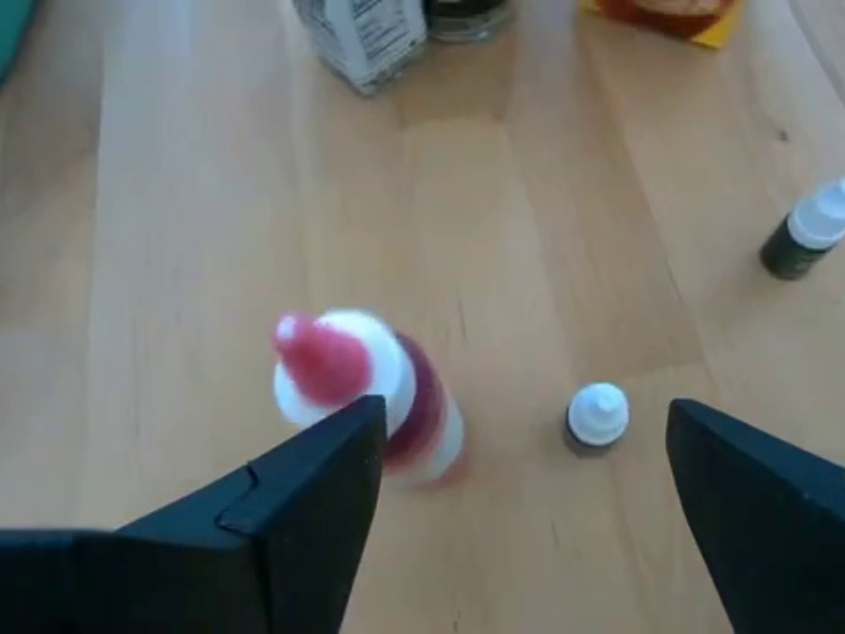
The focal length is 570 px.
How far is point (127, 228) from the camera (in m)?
0.248
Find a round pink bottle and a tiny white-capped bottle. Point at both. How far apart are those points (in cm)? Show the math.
Round pink bottle: pixel (365, 388), depth: about 11.2 cm
Tiny white-capped bottle: pixel (597, 414), depth: about 16.3 cm
Gap across the image: about 5.8 cm
Depth gap = 16.3 - 11.2 = 5.1 cm
Straight-line distance = sqrt(gap across the image^2 + depth gap^2) = sqrt(5.8^2 + 5.1^2) = 7.7 cm
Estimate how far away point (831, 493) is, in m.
0.068
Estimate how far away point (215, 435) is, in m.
0.212
